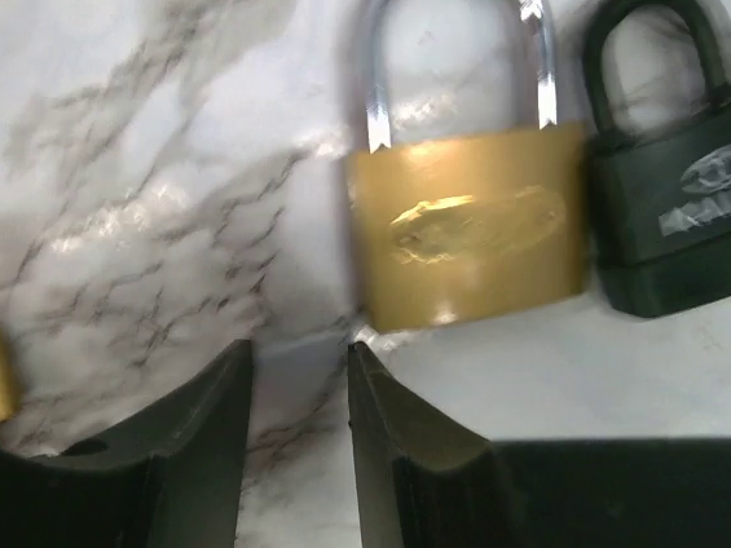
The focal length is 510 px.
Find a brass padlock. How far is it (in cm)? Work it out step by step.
Pixel: (470, 231)
Endpoints: (355, 153), (581, 146)
Size in pixels = √((581 − 355)² + (153 − 146)²) = 226 px
Actual size ≈ 6.4 cm
Depth = focal length × actual size / size in pixels = 510 × 6.4 / 226 = 14.4 cm
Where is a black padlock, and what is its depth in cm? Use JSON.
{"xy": [660, 185], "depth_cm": 13.2}
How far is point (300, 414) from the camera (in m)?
0.159
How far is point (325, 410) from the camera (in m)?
0.159
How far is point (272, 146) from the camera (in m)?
0.143
